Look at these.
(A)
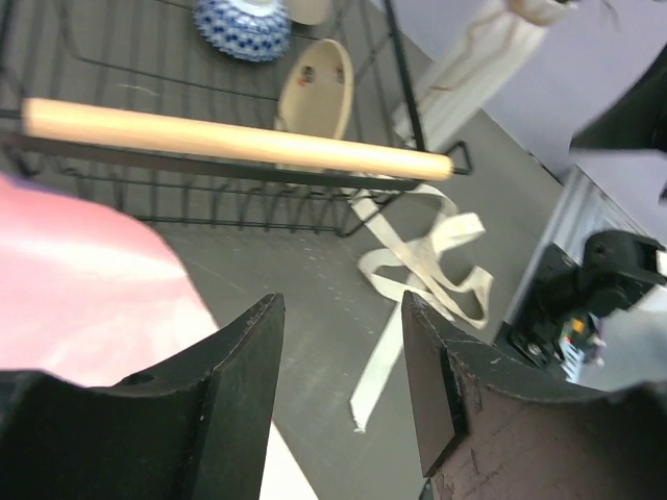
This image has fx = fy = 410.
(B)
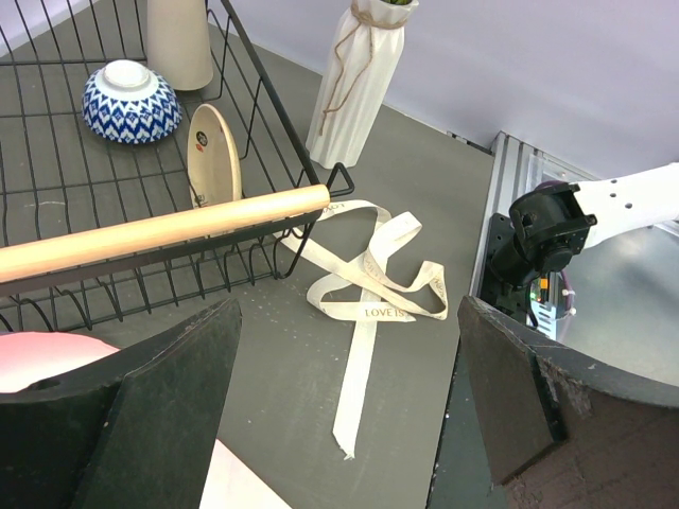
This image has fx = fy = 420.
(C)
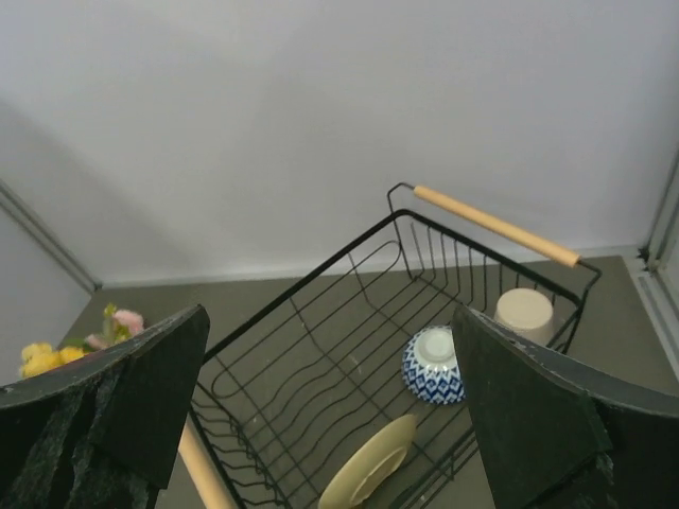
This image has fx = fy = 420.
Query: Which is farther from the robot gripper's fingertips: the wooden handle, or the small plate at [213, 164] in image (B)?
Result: small plate
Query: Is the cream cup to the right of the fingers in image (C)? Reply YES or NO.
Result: YES.
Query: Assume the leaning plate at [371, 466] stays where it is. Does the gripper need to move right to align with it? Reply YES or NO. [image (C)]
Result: YES.
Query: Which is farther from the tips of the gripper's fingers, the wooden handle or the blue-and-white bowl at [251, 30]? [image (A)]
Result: blue-and-white bowl
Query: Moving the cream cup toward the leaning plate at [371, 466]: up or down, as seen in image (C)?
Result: down
